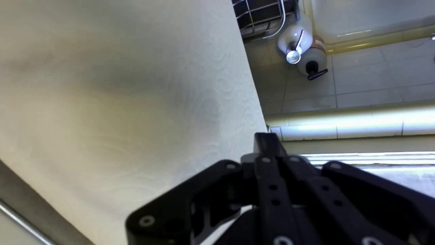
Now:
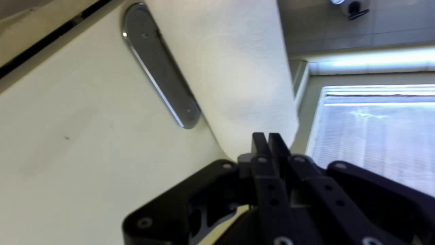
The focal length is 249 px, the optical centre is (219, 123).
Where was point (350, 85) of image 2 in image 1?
[321, 153]
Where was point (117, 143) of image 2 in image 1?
out of view
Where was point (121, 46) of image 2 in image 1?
out of view
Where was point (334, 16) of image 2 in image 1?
[292, 75]
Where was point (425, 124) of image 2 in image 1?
hidden
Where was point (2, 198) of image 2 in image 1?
out of view
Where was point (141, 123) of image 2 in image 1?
out of view
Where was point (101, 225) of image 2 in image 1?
out of view
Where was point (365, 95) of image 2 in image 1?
hidden
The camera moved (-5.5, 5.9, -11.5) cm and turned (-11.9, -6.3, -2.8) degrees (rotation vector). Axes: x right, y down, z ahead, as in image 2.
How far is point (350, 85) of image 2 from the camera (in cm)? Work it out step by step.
Match in image 1: (321, 153)
Lens distortion: small
With the camera's turn undone = (321, 153) rotated by (11.9, 6.3, 2.8) degrees = (354, 107)
Shift in y = 107 − 85 = 22 px
Pixels from centre = 107 − 123 = -16 px
Depth = (focal length × move down − pixels from centre × move ahead) ÷ shift = (249 × 5.9 − (-16) × (-11.5)) ÷ 22 = (1469.1 − 184) ÷ 22 = 1285.1 ÷ 22 = 58.4 cm
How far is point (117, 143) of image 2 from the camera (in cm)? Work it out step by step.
Match in image 1: out of view, so can't triangulate
Estimated depth ≈ 27.1 cm
